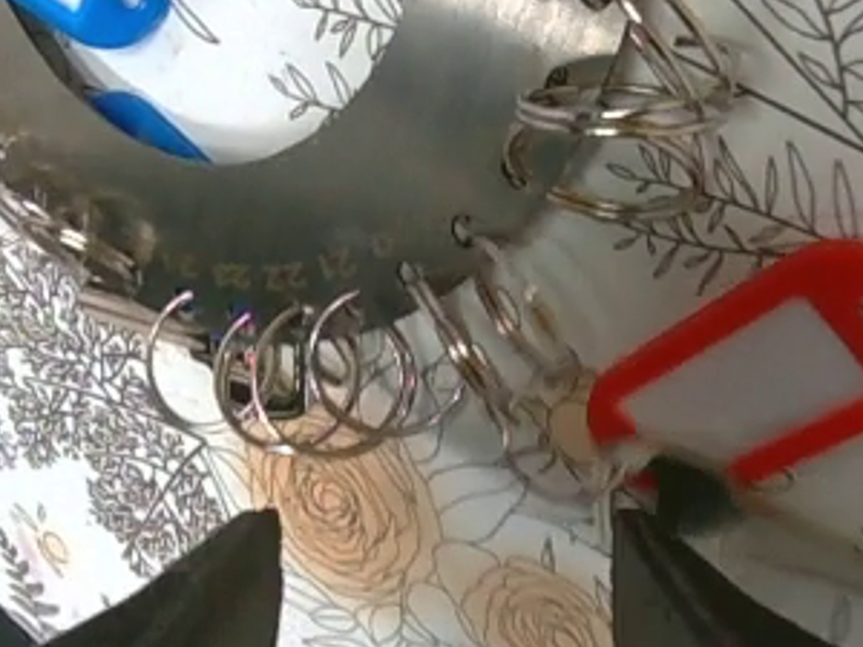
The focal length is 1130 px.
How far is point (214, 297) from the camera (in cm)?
17.1
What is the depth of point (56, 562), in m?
0.251
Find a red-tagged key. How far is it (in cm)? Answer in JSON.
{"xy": [832, 346], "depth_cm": 12.7}
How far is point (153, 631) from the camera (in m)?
0.100
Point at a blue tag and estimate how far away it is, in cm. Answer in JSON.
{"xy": [96, 15], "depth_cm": 16.4}
